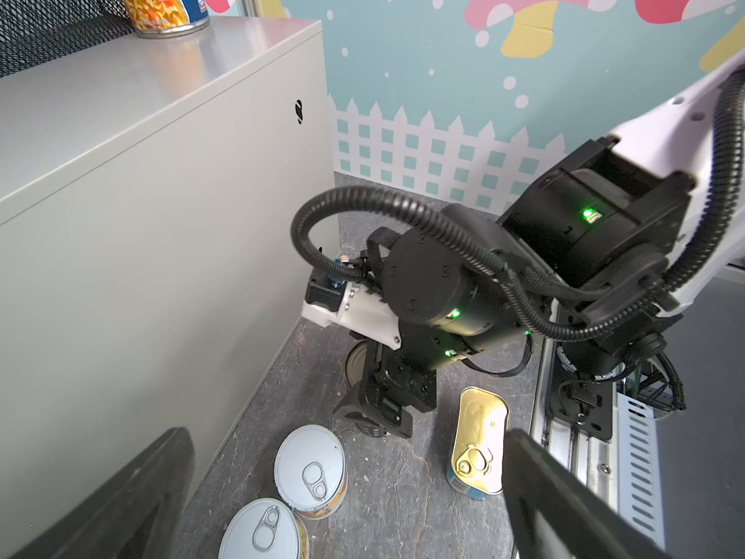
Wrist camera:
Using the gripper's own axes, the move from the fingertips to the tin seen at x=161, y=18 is nineteen centimetres to the left, sixteen centimetres up and thirty-five centimetres forward.
